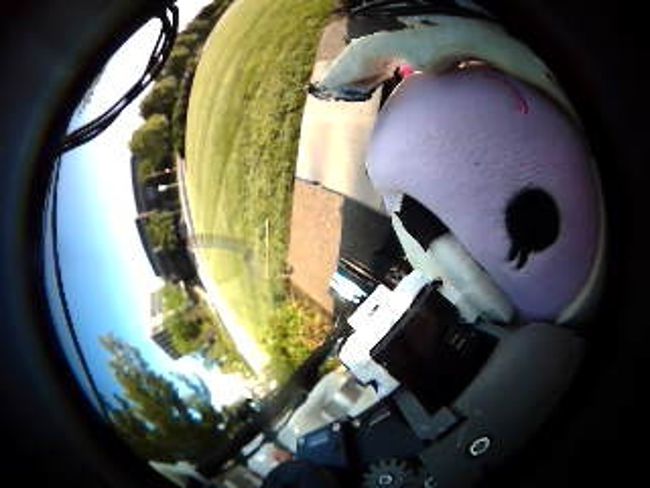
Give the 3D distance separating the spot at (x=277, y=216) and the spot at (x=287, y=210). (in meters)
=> approx. 0.240 meters
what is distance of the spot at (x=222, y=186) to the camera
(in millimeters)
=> approx. 3021 millimeters
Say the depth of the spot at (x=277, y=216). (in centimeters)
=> approx. 190.8 centimeters
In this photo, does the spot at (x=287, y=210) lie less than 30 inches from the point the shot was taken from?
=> no
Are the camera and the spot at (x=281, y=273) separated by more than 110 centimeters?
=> yes
